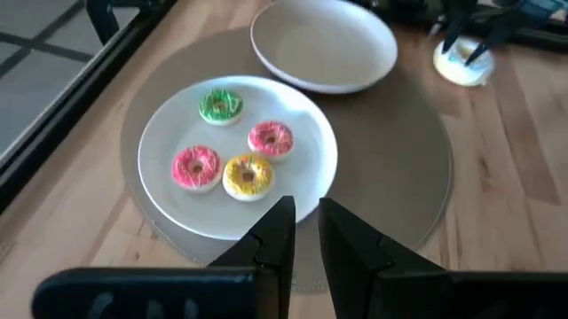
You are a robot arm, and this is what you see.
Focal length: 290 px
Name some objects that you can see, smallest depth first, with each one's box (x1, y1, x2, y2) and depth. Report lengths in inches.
1. yellow donut: [223, 153, 274, 201]; 11.3 in
2. pink donut: [172, 145, 222, 192]; 11.3 in
3. white plate: [138, 76, 337, 240]; 12.1 in
4. pink donut: [248, 121, 294, 161]; 12.2 in
5. green donut: [200, 89, 243, 125]; 12.8 in
6. round gray placemat: [121, 28, 452, 292]; 13.0 in
7. white plate: [250, 0, 398, 93]; 17.0 in

